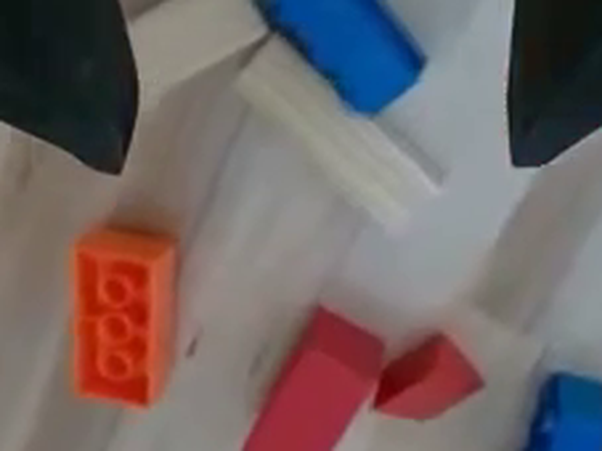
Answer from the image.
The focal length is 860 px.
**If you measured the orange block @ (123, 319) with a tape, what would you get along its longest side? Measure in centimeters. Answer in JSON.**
{"result_cm": 6.9}

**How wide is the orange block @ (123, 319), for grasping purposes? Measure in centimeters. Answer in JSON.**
{"result_cm": 3.7}

